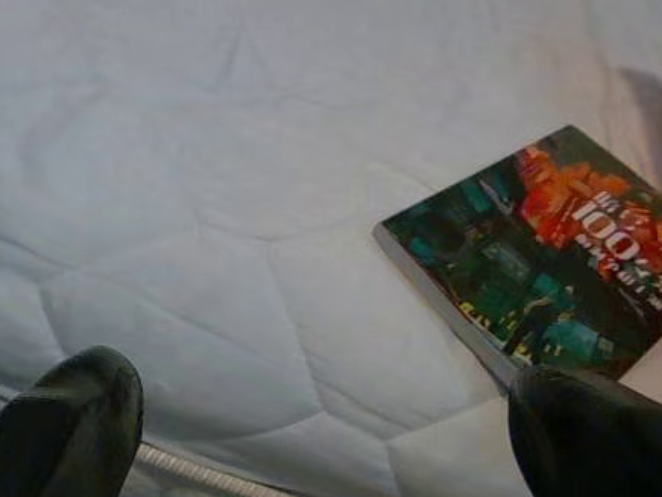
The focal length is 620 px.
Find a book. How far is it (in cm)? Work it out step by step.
Pixel: (551, 259)
Edges: (483, 171), (642, 355)
Size in pixels = √((642 − 483)² + (355 − 171)²) = 243 px
Physical size ≈ 13.4 cm
Depth = focal length × physical size ÷ size in pixels = 620 × 13.4 ÷ 243 = 34.2 cm
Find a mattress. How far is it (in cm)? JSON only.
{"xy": [148, 163], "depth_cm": 32.2}
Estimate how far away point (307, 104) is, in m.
0.37
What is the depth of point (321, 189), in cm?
33.8
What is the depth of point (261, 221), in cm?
32.0
